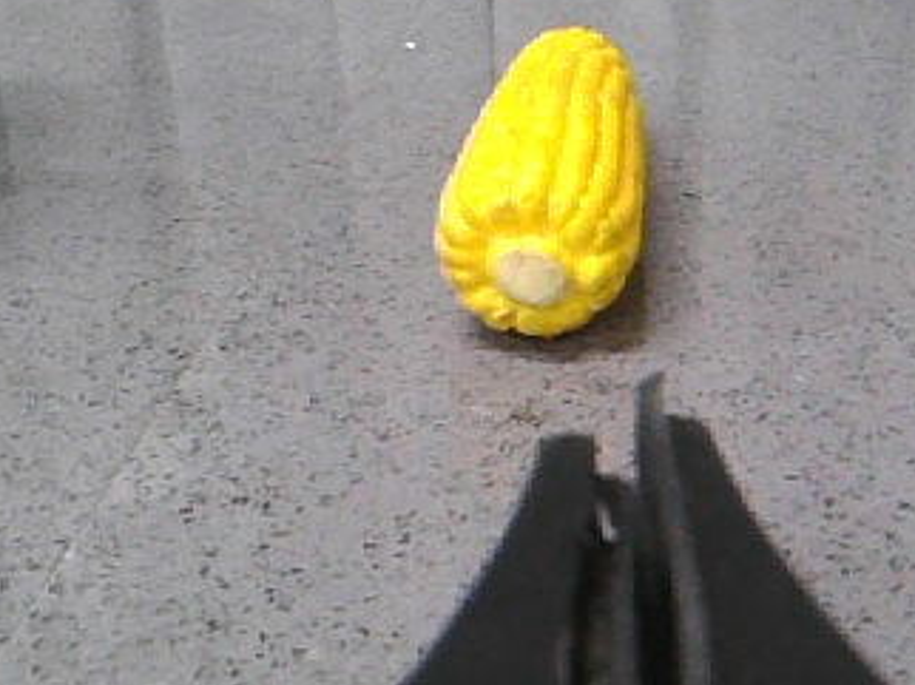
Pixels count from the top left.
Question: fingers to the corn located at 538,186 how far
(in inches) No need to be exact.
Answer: Looks like 9 inches.

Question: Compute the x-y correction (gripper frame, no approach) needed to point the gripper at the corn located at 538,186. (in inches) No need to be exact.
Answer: Move the gripper 1 inch to the left and 2 inches down.

